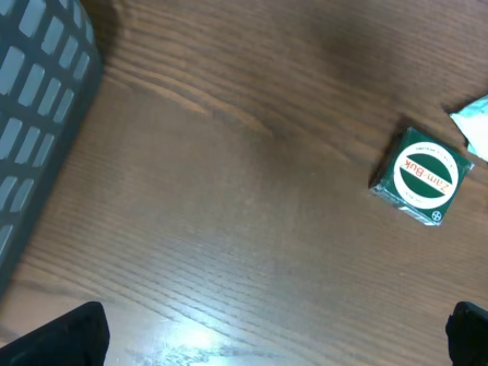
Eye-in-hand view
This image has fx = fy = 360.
For a two-finger grasp, how wide is the teal packet at (x=418, y=181)? I need it in inches. Tell me briefly.
The teal packet at (x=418, y=181) has a width of 2.4 inches.

How far from the camera would you say the grey basket at (x=13, y=67) is? I need it in inches. Tell me briefly.
The grey basket at (x=13, y=67) has a depth from the camera of 7.7 inches.

Estimate the camera's range to the teal packet at (x=418, y=181). I need it in inches. Tell me briefly.
From the lens, the teal packet at (x=418, y=181) is about 11.7 inches away.

